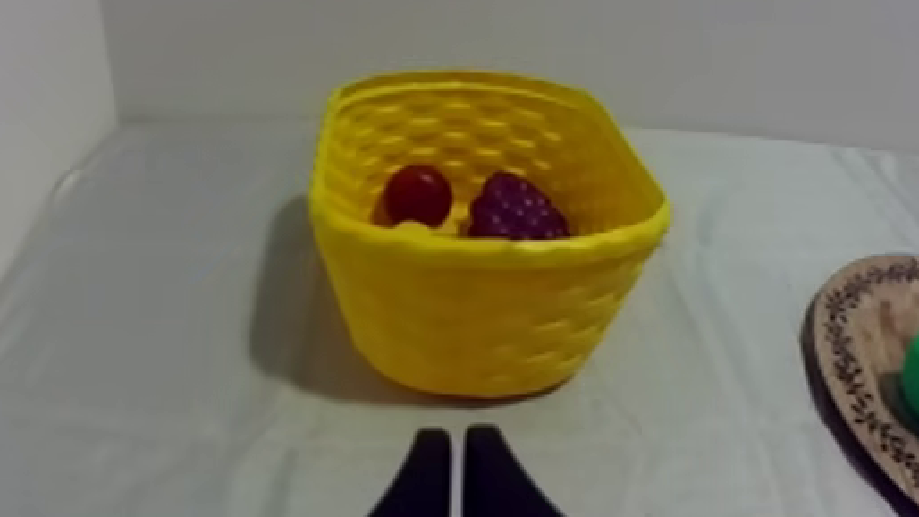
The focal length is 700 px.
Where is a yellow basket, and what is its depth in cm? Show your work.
Location: (485, 306)
Edge pixels: (313, 234), (662, 234)
Apparent span = 662 - 313 = 349 px
Physical span: about 16.9 cm
Distance from the camera = focal length * physical span / apparent span = 700 * 16.9 / 349 = 33.9 cm
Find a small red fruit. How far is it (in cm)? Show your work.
Location: (419, 194)
Edge pixels: (381, 195), (451, 195)
Apparent span = 451 - 381 = 70 px
Physical span: about 4.9 cm
Distance from the camera = focal length * physical span / apparent span = 700 * 4.9 / 70 = 49.0 cm
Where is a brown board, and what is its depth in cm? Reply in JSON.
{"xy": [875, 313], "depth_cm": 42.1}
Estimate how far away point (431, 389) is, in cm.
37.1
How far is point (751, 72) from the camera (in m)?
0.64
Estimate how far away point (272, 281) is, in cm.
46.6
